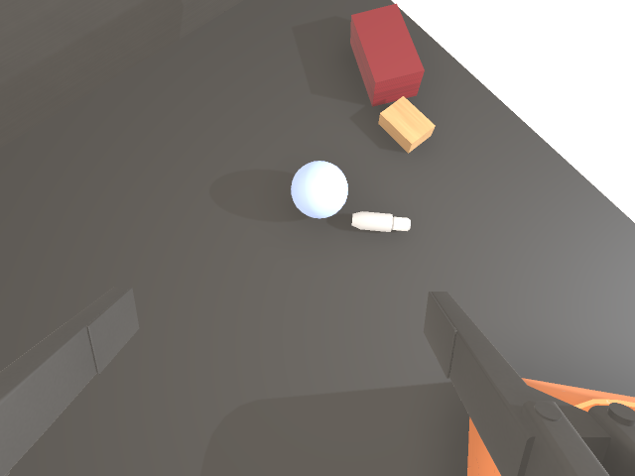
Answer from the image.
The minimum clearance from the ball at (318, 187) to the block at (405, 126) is 6.1 centimetres.
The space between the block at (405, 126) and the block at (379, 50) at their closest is 0.7 centimetres.
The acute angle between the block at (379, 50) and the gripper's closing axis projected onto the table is 75°.
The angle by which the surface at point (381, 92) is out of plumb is 0°.
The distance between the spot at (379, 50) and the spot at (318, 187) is 13.5 centimetres.
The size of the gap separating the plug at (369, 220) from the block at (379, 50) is 10.1 centimetres.
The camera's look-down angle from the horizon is 74°.
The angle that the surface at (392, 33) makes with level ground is 0°.
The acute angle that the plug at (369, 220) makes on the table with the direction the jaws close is 6°.
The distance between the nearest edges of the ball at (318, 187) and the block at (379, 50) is 7.6 centimetres.
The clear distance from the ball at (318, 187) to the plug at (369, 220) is 1.0 centimetres.
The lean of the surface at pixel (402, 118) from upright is 90°.
